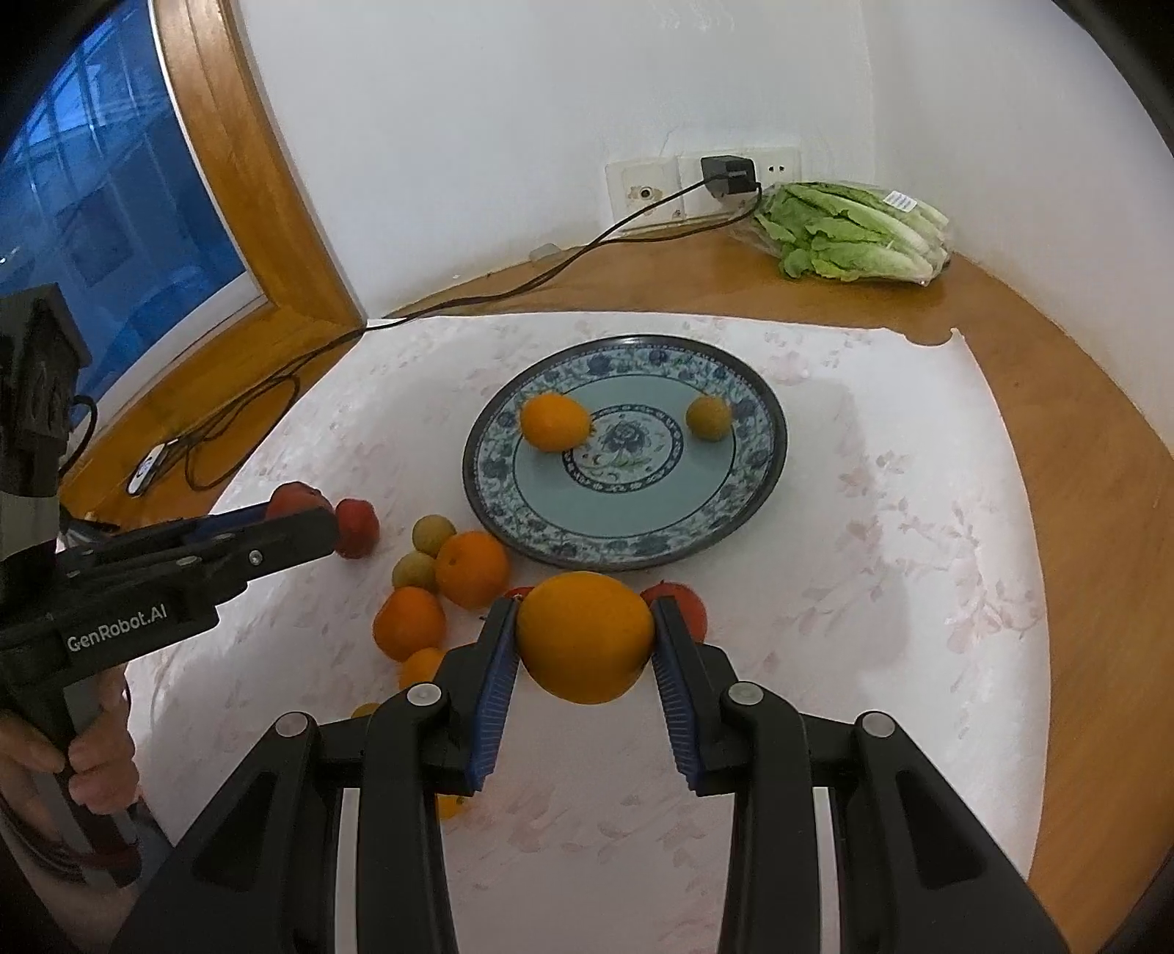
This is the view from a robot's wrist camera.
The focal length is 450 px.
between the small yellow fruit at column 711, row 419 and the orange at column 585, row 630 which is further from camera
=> small yellow fruit
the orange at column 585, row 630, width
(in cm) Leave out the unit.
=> 3.4
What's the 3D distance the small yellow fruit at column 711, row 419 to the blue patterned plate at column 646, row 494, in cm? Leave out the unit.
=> 5.3
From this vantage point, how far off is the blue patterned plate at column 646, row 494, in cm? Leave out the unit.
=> 22.6
